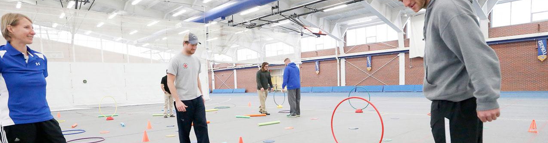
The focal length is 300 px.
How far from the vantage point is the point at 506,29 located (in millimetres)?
16811

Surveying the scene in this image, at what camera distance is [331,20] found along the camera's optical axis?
22.6m

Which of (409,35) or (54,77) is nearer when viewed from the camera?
(54,77)

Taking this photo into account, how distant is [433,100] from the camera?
1.71 metres

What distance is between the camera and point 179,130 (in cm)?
343

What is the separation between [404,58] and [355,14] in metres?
4.47

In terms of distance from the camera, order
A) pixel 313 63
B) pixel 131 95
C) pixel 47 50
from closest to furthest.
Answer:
pixel 47 50, pixel 131 95, pixel 313 63

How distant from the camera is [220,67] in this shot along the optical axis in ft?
111

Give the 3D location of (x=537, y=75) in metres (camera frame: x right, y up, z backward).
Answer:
(13.98, -0.21, -16.36)

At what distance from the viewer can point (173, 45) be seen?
15.1 meters

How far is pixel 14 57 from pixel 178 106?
160 centimetres

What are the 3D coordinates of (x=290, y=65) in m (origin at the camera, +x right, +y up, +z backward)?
(0.46, 0.16, -8.36)

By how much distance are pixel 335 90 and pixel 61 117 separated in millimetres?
18104

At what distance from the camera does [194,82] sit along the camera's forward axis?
11.5 ft

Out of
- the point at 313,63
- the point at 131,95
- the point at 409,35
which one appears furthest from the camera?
the point at 313,63

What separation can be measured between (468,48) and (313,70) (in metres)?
24.3

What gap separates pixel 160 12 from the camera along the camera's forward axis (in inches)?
815

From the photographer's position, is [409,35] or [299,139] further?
[409,35]

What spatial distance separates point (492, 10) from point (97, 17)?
2079 centimetres

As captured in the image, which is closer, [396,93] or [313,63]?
[396,93]

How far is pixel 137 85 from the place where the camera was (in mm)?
14308

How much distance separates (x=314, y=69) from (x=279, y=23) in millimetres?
6232

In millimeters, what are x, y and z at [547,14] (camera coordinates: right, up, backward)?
(13991, 2910, -15764)
